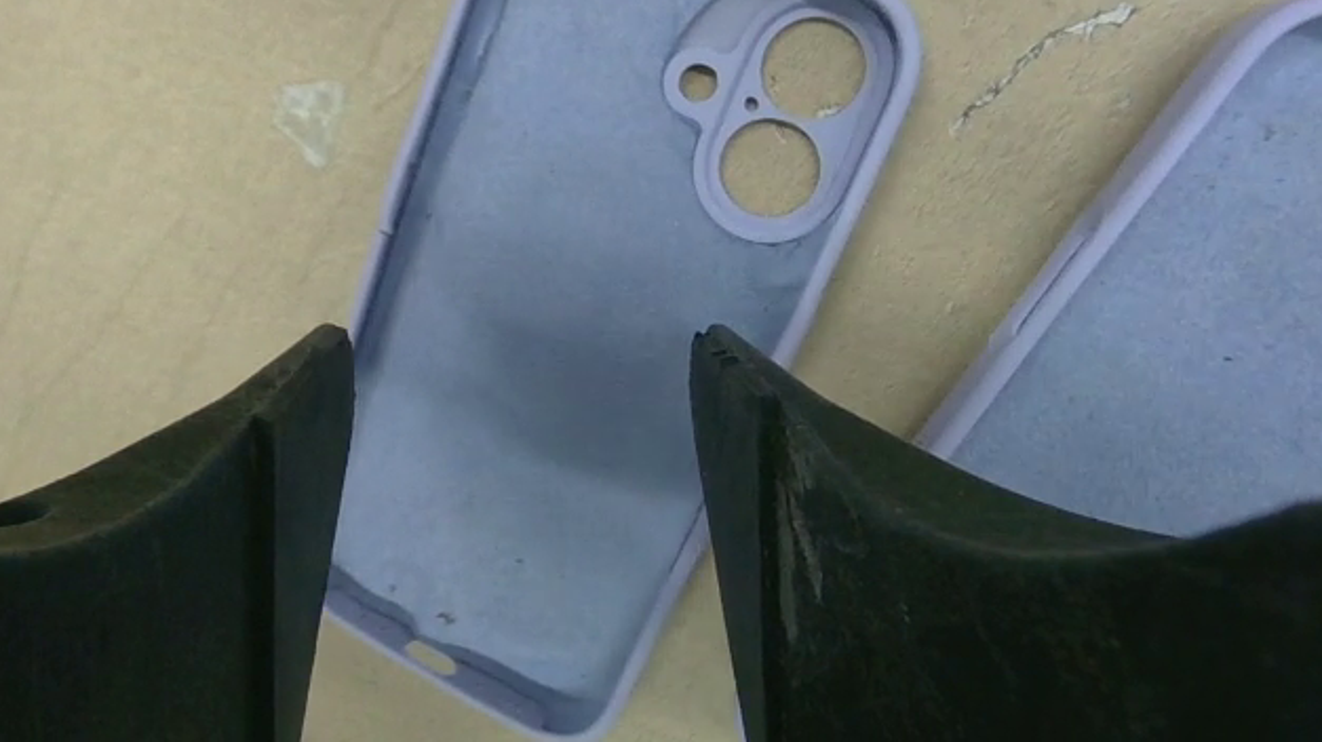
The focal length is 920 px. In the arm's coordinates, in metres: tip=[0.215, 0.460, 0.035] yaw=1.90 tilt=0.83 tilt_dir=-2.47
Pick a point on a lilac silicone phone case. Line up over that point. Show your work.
Lilac silicone phone case: at (568, 237)
Going straight down, the gripper lands at: (566, 317)
Offset right in the picture ≈ 0.001 m
Offset up in the picture ≈ 0.015 m
Picture right, in the arm's axes = (cos(yaw), sin(yaw)) = (cos(1.90), sin(1.90)) = (-0.323, 0.946)
Picture up, in the arm's axes = (-sin(yaw), cos(yaw)) = (-0.946, -0.323)
Move = offset right × picture right + offset up × picture up = 0.001 × (-0.323, 0.946) + 0.015 × (-0.946, -0.323) = (-0.015, -0.004) m
Target = tip + move = (0.215, 0.460) + (-0.015, -0.004) = (0.200, 0.456) m
Length of the move = √((-0.015)² + (-0.004)²) = 0.016 m
Lined up to begin with (within 0.02 m)? 0.016 < 0.02, so yes
